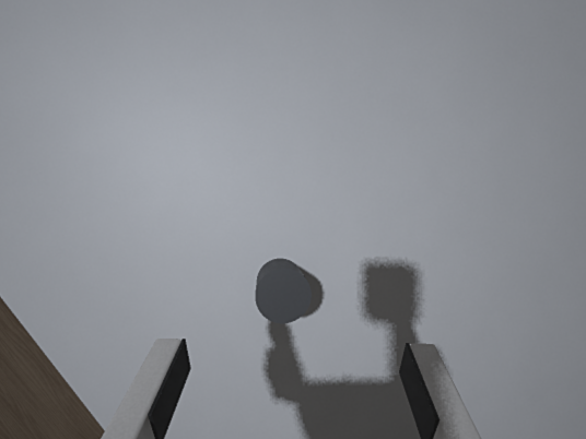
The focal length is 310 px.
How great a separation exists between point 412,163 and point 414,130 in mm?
26

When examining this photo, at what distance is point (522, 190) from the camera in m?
0.259

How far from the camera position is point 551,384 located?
0.870ft

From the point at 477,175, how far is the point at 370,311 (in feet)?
0.470

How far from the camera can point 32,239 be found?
22.5 centimetres

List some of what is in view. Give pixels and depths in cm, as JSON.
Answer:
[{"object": "cylinder", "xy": [282, 292], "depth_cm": 19.7}]

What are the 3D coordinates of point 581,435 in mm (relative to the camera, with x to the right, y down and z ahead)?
(264, 198, 269)

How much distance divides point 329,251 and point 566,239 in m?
0.210

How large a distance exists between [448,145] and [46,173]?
0.992 ft

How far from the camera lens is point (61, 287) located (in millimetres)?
227

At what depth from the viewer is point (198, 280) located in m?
0.236

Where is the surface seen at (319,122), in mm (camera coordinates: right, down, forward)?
(21, -74, 242)

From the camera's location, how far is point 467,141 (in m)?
0.253

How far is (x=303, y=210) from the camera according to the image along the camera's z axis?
0.242 metres

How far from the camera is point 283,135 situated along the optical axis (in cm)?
23.9
